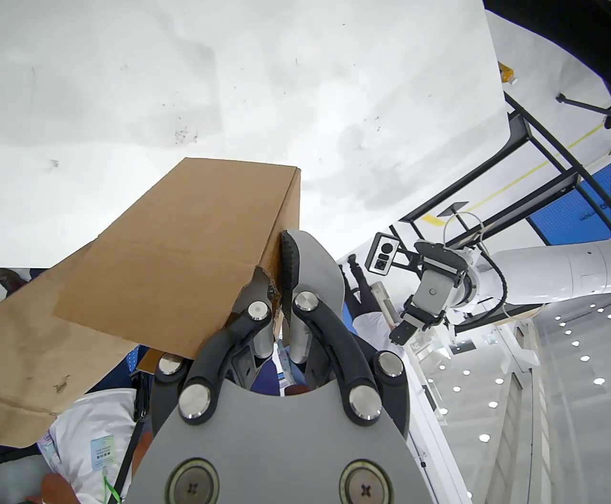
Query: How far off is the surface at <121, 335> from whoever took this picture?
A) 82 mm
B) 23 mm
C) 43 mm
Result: A)
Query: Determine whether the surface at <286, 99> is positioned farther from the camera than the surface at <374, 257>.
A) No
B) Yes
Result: A)
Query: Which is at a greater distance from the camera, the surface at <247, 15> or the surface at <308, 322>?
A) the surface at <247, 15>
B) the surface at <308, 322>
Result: A)
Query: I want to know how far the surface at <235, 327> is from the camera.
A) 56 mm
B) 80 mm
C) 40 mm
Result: B)
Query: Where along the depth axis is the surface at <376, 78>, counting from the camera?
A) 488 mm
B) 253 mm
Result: B)
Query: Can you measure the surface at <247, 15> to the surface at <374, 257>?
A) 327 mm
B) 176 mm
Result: A)
